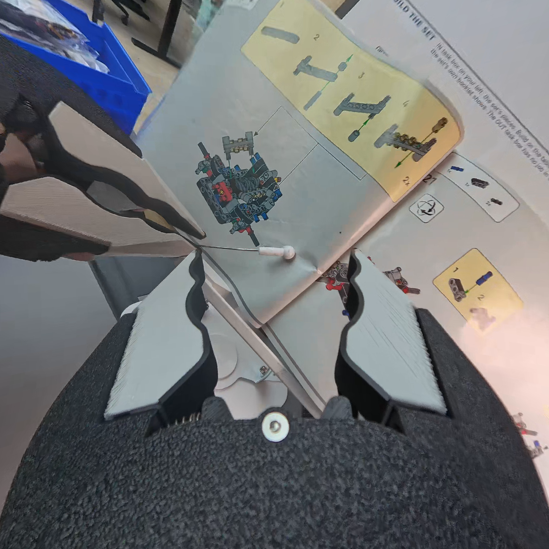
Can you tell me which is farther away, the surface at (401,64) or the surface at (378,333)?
the surface at (401,64)
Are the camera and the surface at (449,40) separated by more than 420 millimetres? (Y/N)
N
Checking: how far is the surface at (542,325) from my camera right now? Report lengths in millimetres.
approximately 142 millimetres
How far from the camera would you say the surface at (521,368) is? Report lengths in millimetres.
approximately 146 millimetres
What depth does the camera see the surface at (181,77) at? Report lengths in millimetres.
approximately 204 millimetres
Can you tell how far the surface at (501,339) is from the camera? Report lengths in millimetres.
approximately 146 millimetres
